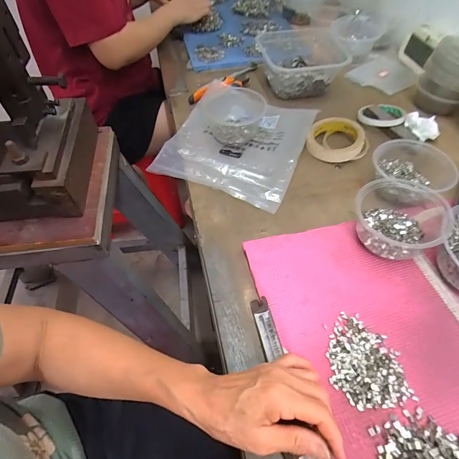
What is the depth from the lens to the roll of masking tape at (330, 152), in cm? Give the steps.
Edge pixels: (305, 143), (368, 144)
Physical span across the view ≈ 11.5 cm
Apparent span = √((368 − 305)² + (144 − 143)²) = 63 px
Focal length ≈ 300 px
Depth = focal length × physical span ÷ apparent span = 300 × 11.5 ÷ 63 = 54.8 cm
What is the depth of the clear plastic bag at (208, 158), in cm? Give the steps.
Edge pixels: (165, 143), (288, 186)
Physical span across the view ≈ 24.3 cm
Apparent span = √((288 − 165)² + (186 − 143)²) = 130 px
Depth = focal length × physical span ÷ apparent span = 300 × 24.3 ÷ 130 = 56.1 cm
